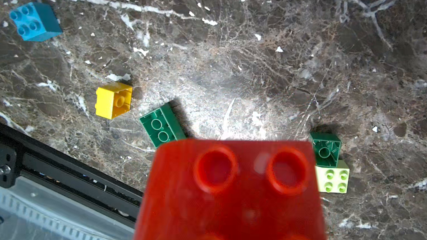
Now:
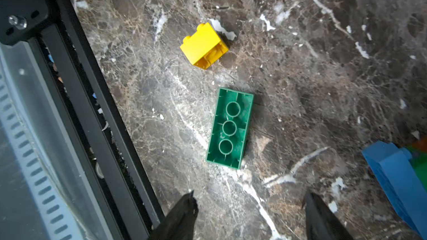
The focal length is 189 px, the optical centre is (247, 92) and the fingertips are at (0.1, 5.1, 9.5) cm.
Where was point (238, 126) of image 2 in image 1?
[167, 131]
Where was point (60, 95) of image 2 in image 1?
[65, 190]
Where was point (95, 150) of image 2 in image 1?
[111, 204]
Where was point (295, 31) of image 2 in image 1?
[161, 42]
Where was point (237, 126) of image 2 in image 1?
[166, 131]
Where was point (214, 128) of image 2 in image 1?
[155, 143]
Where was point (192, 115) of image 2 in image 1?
[145, 142]
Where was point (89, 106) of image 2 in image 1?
[87, 183]
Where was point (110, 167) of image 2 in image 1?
[125, 206]
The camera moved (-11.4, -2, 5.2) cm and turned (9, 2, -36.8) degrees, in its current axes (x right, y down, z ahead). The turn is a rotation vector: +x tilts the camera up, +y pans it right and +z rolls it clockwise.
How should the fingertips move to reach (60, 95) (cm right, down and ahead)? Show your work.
In image 1: (65, 190)
Lens distortion: small, but non-square pixels can throw off triangulation
Estimated depth ~ 21.1 cm
Right of the camera ~ -21.0 cm
Down from the camera ~ 0.2 cm
From the fingertips = (right, down, depth) - fingertips = (-21.0, 0.2, 21.1) - (0.1, 5.1, 9.5) = (-21.1, -4.9, 11.6) cm
Between the fingers? no
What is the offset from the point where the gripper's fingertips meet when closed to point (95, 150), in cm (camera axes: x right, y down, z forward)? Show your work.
In image 1: (111, 204)
Lens distortion: small, but non-square pixels can throw off triangulation
Estimated depth ~ 20.7 cm
Right of the camera ~ -16.8 cm
Down from the camera ~ 5.8 cm
From the fingertips = (right, down, depth) - fingertips = (-16.8, 5.8, 20.7) - (0.1, 5.1, 9.5) = (-16.9, 0.7, 11.2) cm
Between the fingers? no
